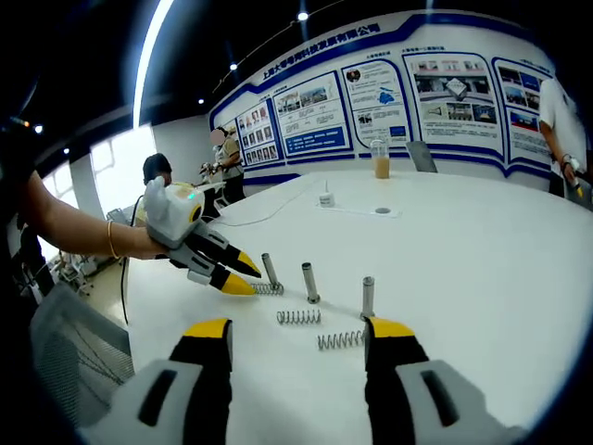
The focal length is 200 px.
In this photo, of the spot at (281,356) and the spot at (298,86), the one closer to the camera is the spot at (281,356).
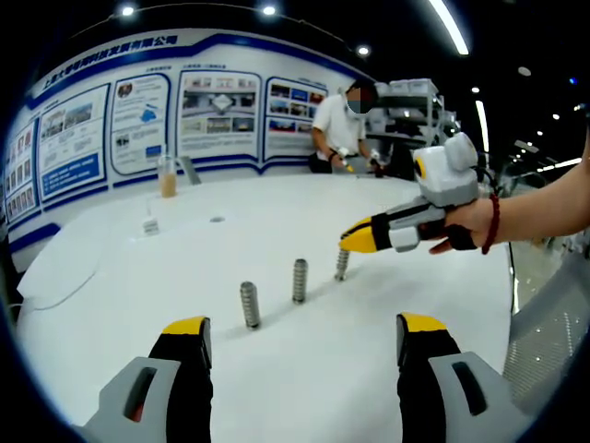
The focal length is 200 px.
In this photo, of the spot at (154,313) and the spot at (352,184), the one closer to the camera is the spot at (154,313).
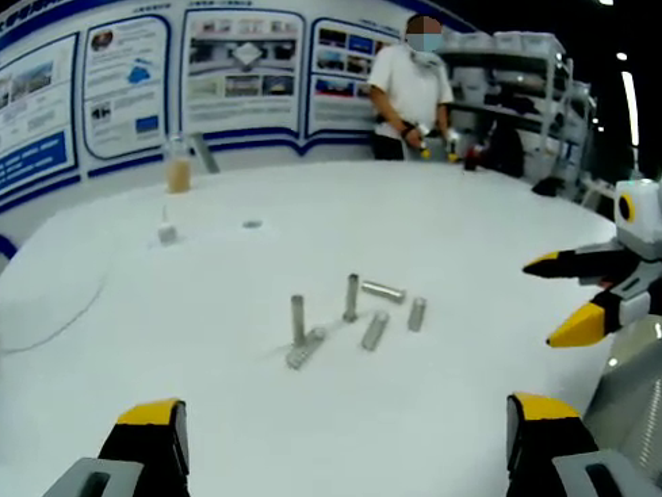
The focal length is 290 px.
In this photo, of the spot at (502,83) and the spot at (224,56), the one closer to the camera is the spot at (224,56).
